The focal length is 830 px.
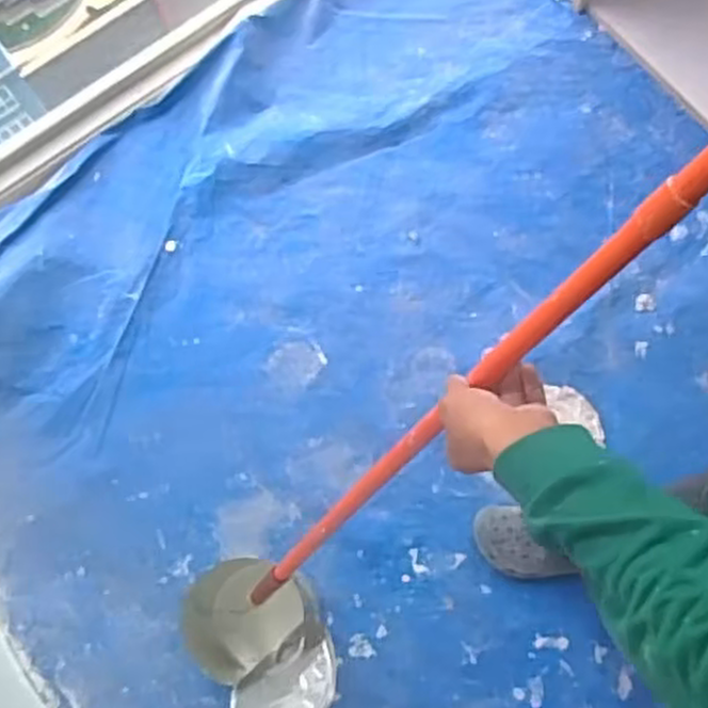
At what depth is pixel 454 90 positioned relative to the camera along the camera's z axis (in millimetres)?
1500

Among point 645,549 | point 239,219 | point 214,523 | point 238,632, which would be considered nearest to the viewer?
point 645,549

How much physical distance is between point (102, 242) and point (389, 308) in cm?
51.9

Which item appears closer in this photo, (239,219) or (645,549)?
(645,549)

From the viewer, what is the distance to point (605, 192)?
1424mm

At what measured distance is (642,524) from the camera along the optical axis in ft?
1.47

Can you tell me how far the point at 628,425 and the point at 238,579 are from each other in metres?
0.66

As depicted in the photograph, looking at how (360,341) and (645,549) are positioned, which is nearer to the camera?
(645,549)

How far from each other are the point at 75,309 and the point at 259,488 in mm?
452

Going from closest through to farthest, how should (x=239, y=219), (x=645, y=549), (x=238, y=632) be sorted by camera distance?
(x=645, y=549)
(x=238, y=632)
(x=239, y=219)

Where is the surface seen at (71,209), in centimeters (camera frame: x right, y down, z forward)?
(-49.3, -25.2, 148.5)

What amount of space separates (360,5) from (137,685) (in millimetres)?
1238

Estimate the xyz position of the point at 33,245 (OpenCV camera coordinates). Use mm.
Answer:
(-550, -186, 1461)

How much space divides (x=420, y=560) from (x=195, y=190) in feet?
2.45

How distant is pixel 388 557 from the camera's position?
130.4cm

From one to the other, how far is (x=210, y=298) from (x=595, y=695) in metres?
0.88

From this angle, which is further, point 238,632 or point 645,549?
point 238,632

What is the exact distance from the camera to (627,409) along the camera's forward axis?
1.35 meters

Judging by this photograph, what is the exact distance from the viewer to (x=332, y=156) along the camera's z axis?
148.7 centimetres

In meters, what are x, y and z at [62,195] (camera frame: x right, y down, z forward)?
(-0.513, -0.279, 1.498)

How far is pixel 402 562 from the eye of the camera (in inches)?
51.16

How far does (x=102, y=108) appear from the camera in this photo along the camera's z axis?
153.7cm

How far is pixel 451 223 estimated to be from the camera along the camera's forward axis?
144.9cm
